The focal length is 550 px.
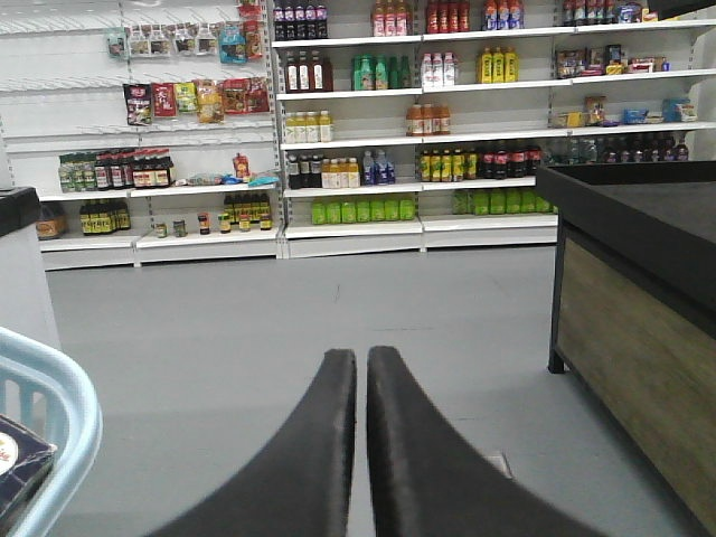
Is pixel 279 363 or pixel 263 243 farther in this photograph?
pixel 263 243

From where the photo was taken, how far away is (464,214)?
373.6 cm

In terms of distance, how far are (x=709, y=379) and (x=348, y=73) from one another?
2.924m

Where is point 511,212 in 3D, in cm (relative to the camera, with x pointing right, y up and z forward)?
(104.5, 25.6, 368.5)

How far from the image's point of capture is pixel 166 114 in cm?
359.0

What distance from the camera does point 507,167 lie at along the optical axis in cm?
352.5

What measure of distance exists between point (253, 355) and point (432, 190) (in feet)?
6.324

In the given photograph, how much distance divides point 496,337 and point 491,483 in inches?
92.31

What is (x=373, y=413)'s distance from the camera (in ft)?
0.324

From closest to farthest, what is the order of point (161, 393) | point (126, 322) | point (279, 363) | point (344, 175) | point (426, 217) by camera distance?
point (161, 393) → point (279, 363) → point (126, 322) → point (344, 175) → point (426, 217)

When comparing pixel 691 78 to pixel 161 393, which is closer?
pixel 161 393

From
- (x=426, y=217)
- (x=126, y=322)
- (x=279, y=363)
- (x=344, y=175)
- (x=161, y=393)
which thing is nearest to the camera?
(x=161, y=393)

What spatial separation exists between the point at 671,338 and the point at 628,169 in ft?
2.544

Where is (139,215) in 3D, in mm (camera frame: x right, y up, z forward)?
(-1446, 236, 3749)

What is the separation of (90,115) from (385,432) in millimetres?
4028

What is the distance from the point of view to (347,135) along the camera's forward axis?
12.022ft

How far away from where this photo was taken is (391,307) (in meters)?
2.685

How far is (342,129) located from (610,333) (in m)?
2.475

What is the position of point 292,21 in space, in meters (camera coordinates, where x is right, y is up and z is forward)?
(-0.362, 1.341, 3.264)

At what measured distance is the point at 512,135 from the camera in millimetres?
3431

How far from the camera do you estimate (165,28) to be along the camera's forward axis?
3462 millimetres

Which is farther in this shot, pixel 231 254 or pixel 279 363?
pixel 231 254

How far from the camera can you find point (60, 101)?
11.774 ft
